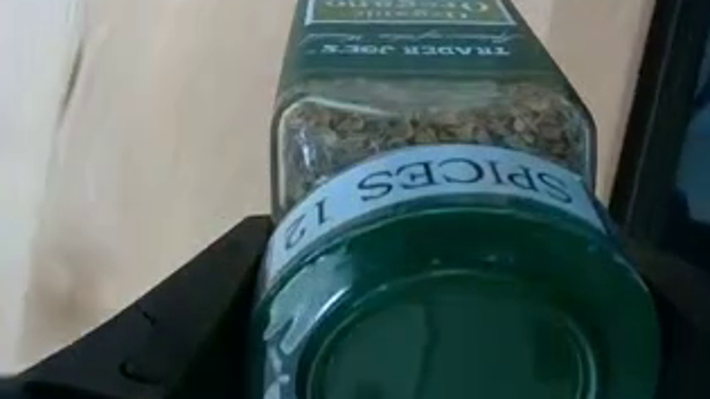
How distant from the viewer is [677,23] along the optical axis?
31.2 centimetres

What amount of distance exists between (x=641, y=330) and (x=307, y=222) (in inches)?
1.45

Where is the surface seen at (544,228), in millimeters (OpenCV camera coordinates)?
(19, 3, 73)

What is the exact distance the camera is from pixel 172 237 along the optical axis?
29.2 centimetres

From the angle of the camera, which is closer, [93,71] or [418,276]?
[418,276]

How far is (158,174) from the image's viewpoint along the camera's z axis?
0.285m

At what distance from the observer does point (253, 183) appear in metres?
0.293

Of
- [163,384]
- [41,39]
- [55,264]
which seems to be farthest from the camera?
[55,264]

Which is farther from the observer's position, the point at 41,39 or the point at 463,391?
the point at 41,39

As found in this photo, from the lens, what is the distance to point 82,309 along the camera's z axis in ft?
0.954

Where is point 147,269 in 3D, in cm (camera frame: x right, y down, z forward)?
(-8.3, 2.7, 29.3)

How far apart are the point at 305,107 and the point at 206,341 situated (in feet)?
0.118

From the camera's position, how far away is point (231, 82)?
282 millimetres

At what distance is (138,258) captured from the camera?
0.291m

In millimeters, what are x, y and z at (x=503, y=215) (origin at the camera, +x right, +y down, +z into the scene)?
(15, 1, 73)

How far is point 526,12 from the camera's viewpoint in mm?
302

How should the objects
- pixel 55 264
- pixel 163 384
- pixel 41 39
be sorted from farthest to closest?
1. pixel 55 264
2. pixel 41 39
3. pixel 163 384

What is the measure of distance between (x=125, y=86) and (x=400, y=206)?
225mm

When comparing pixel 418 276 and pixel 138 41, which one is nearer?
pixel 418 276

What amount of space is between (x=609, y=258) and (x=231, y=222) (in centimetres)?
23.3

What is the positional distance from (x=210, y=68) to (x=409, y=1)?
164 millimetres

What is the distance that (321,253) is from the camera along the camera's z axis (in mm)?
74

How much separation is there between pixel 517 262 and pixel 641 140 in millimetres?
274
